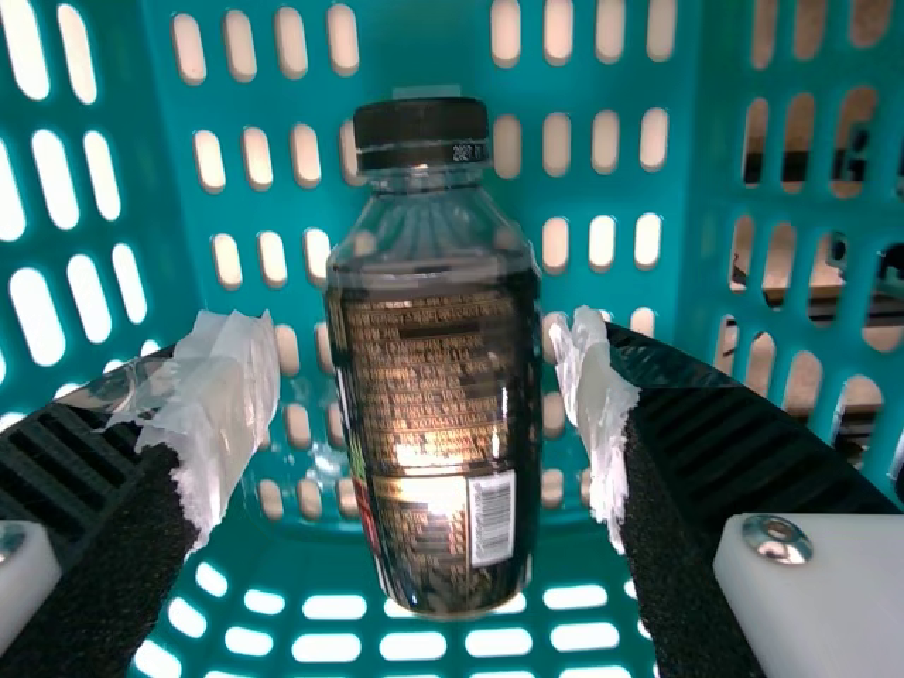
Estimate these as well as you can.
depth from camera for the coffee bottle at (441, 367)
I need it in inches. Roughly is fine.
6 in
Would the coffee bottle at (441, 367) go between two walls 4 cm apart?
Nope
